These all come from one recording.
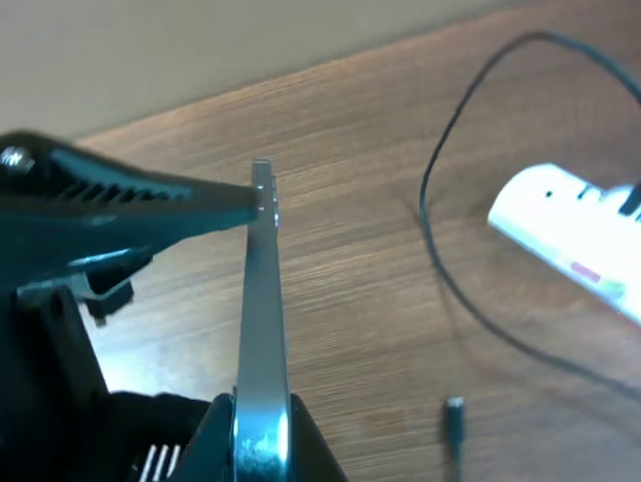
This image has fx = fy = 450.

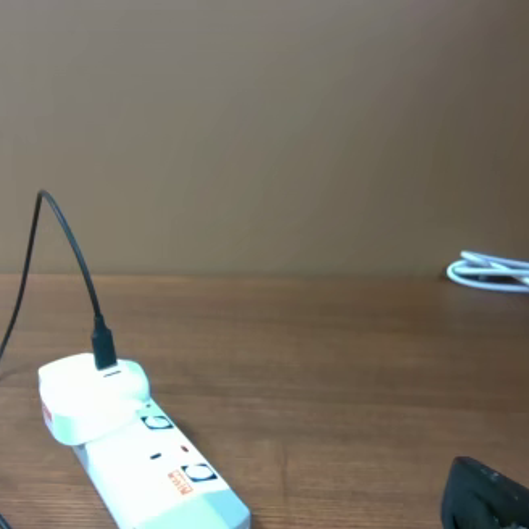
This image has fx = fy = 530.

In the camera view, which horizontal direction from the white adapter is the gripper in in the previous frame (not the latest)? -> left
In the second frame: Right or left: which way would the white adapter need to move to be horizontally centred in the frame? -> right
